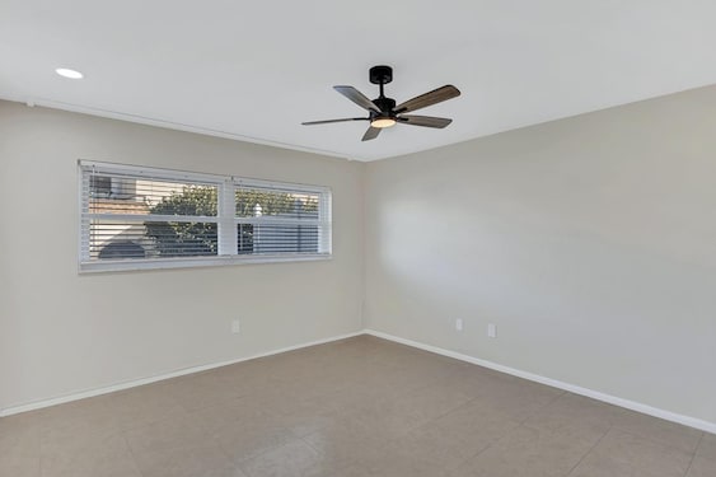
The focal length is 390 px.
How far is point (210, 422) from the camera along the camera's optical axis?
282 centimetres

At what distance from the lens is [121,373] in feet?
11.3

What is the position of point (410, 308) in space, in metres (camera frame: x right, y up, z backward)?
(0.65, -0.88, -4.85)

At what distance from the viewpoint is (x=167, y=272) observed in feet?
12.2

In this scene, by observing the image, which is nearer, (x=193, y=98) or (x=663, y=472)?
(x=663, y=472)

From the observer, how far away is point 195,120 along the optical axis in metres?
3.50

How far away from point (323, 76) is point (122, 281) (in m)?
2.54

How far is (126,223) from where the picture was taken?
138 inches

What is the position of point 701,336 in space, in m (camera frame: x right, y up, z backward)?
(2.46, -0.70, -2.78)

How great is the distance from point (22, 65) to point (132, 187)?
130 cm

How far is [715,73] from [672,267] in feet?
4.42

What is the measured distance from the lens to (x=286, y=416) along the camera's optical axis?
2930 mm

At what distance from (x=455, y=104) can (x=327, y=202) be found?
237cm

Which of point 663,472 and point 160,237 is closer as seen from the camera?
point 663,472

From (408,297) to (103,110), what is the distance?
12.1ft

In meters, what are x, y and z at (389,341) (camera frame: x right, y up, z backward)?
(0.41, -1.33, -5.01)

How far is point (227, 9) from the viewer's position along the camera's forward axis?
184 cm

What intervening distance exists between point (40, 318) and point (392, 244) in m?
3.64

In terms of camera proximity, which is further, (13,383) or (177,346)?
(177,346)

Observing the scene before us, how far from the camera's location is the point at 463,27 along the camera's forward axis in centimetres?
201

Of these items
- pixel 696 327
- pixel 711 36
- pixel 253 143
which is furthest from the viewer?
pixel 253 143

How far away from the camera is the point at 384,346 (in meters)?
4.78

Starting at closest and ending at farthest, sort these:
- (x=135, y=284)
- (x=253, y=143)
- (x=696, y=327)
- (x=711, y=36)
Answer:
(x=711, y=36)
(x=696, y=327)
(x=135, y=284)
(x=253, y=143)
